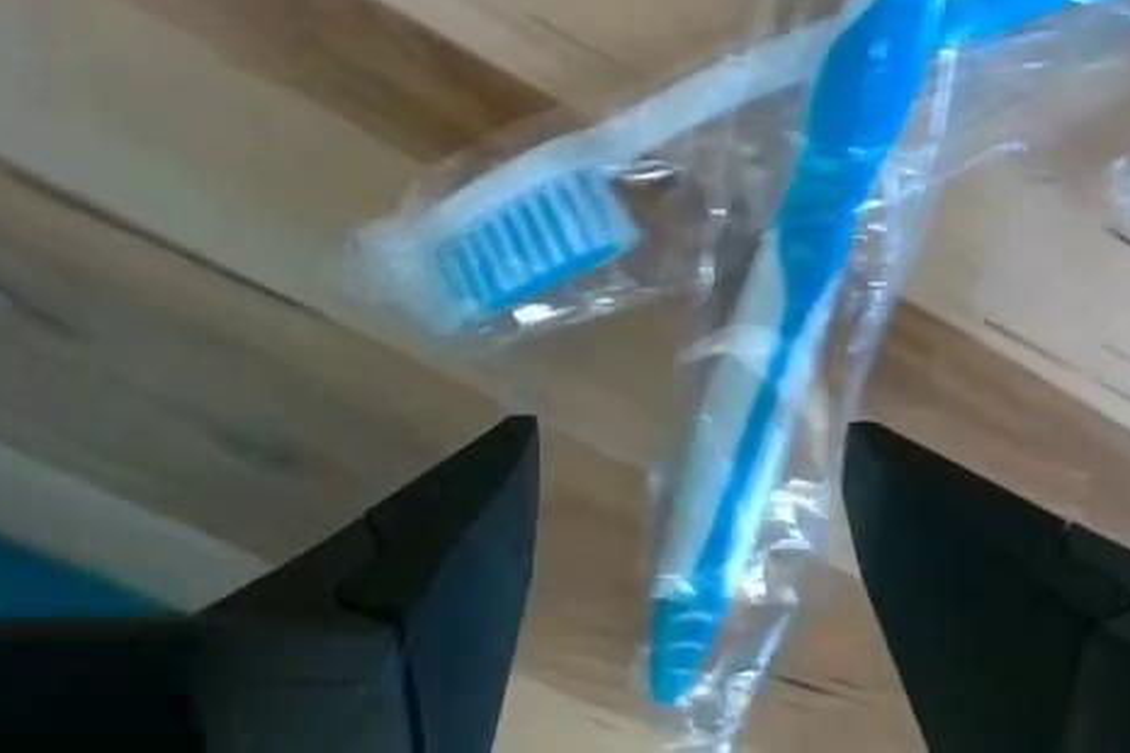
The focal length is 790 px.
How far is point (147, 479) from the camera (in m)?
0.125
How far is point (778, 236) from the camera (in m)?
0.110
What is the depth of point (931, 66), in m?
0.106
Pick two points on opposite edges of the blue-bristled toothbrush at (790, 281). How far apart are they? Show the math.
Actual span ≈ 1.2 cm
Endpoints: (752, 268), (834, 298)
Apparent span = √((834 - 752)² + (298 - 268)²) = 87 px
